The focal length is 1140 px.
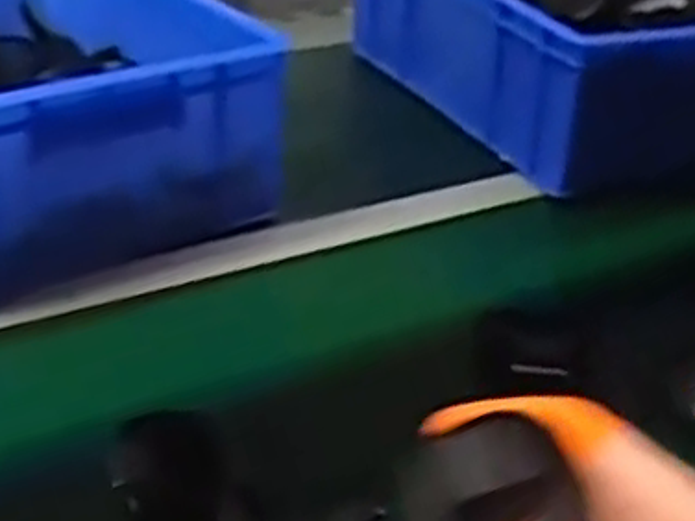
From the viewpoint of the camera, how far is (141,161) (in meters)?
0.812

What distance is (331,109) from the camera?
120.7 centimetres

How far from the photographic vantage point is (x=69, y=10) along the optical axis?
3.529 feet

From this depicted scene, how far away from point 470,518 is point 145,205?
0.520 metres

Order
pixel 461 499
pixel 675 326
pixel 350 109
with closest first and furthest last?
pixel 461 499 < pixel 675 326 < pixel 350 109

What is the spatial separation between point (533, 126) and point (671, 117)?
0.443ft

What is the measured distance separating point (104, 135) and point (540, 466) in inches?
19.76

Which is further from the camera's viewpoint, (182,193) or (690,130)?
(690,130)

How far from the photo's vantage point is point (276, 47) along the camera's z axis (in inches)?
33.00

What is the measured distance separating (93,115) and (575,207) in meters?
0.453

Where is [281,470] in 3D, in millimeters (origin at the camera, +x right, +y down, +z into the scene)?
(-36, 117, 634)

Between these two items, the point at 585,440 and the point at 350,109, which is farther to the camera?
the point at 350,109

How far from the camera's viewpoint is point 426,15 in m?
1.092

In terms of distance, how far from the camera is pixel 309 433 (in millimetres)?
646

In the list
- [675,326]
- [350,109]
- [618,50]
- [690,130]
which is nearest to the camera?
[675,326]

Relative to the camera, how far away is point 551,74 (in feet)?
3.057

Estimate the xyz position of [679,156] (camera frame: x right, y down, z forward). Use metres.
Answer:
(0.307, -0.097, 1.042)

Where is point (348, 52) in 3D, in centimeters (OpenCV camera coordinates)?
(0.3, -21.7, 121.8)

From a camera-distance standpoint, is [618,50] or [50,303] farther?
[618,50]

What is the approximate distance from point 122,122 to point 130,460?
25.4cm

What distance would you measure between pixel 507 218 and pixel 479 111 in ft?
0.351

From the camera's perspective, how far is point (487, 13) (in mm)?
1000

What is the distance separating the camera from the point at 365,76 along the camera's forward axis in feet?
3.952
